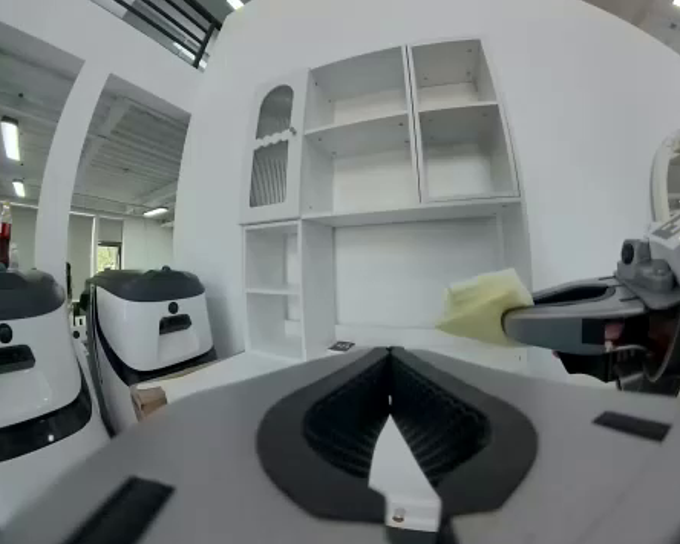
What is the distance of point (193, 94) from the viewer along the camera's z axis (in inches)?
61.26

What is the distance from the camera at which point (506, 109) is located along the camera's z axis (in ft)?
1.557

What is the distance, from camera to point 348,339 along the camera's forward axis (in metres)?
0.997

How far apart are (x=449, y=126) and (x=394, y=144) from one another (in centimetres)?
24.2

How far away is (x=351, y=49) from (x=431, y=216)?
1069 mm

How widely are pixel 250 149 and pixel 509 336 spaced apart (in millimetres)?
1042

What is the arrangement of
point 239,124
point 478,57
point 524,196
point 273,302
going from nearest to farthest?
point 524,196 < point 478,57 < point 273,302 < point 239,124

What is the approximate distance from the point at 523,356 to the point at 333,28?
6.299ft

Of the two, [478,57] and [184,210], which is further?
[184,210]

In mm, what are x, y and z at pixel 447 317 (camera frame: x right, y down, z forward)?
(95, 44, 193)

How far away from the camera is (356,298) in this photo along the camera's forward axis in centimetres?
100.4

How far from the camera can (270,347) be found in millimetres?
964

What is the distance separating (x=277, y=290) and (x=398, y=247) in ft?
1.625

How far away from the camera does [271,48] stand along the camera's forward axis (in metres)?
1.185

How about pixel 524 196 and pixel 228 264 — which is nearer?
pixel 524 196

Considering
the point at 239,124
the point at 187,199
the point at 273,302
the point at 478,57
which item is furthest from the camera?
the point at 187,199

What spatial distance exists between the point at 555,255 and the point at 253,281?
3.852 feet

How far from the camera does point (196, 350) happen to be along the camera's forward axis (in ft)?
3.550

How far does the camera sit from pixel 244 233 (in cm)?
90.3

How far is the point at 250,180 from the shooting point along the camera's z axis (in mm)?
869

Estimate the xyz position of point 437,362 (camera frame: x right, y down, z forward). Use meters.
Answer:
(0.041, 0.041, 0.094)

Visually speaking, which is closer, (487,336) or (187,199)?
(487,336)

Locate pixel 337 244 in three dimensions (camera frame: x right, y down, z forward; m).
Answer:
(-0.012, -0.121, 1.024)
